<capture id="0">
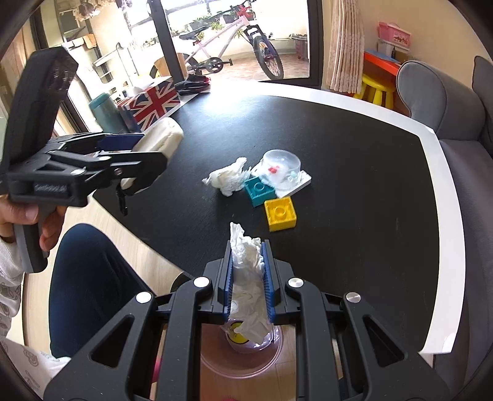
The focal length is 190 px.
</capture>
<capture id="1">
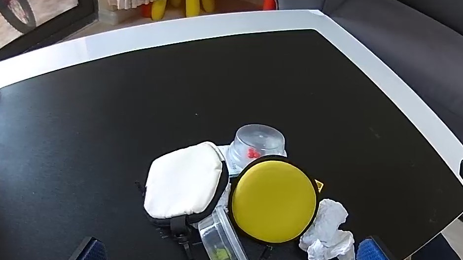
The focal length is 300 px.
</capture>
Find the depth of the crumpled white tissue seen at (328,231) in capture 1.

Along the camera's viewing axis, the crumpled white tissue seen at (328,231) in capture 1 is 10.0 in out.

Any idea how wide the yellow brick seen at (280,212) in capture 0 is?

The yellow brick seen at (280,212) in capture 0 is approximately 1.3 in in width.

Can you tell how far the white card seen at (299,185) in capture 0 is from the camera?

The white card seen at (299,185) in capture 0 is at a depth of 9.8 in.

